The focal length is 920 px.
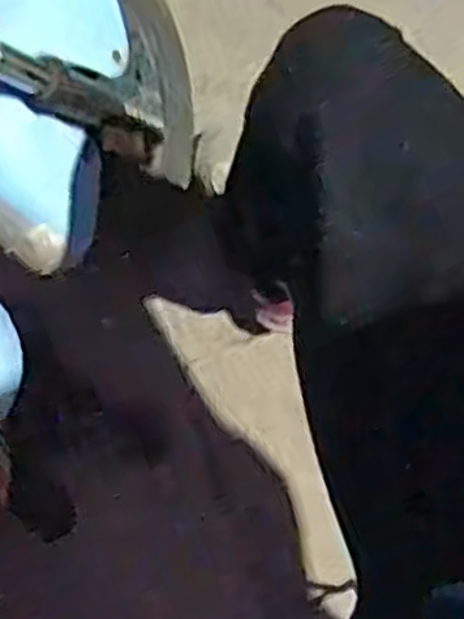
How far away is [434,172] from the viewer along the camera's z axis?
1.874ft

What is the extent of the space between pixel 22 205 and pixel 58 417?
0.966 ft

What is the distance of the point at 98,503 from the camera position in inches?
40.75

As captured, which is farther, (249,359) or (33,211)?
(249,359)

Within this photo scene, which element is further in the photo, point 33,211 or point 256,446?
point 256,446

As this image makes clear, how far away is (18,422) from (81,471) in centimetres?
8.9

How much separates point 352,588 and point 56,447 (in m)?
0.55

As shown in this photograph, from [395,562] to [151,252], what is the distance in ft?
2.07

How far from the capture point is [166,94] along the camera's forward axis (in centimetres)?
111.9

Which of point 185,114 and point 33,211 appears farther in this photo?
point 185,114

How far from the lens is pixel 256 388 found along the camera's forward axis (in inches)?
43.67

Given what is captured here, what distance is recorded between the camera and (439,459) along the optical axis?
1.828 feet

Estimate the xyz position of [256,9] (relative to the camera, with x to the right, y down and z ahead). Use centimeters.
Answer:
(3.2, -40.0, 121.8)

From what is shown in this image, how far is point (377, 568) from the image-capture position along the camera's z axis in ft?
1.86

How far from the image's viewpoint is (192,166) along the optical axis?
3.708 feet

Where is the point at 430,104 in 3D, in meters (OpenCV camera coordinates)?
(0.126, -0.129, 0.579)

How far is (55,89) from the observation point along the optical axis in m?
0.80

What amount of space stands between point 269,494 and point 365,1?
0.66 m

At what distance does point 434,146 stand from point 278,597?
0.64m

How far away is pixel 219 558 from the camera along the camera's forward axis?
105.3 cm

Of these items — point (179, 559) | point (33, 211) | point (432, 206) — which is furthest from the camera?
point (179, 559)

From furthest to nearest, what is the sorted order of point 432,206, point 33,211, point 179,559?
point 179,559, point 33,211, point 432,206

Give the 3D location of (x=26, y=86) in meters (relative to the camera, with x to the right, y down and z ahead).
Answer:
(-0.174, -0.189, 0.773)
